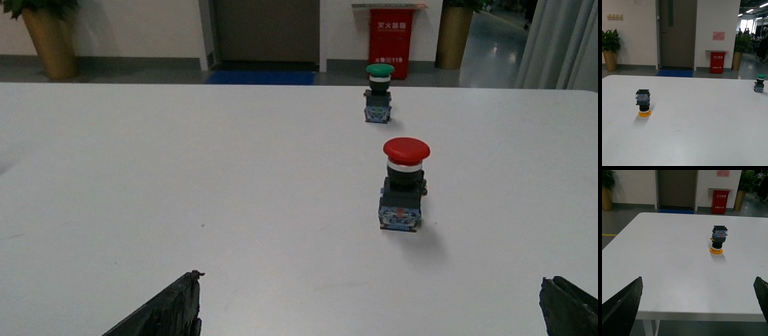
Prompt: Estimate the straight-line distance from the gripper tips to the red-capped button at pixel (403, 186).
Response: Approx. 246mm

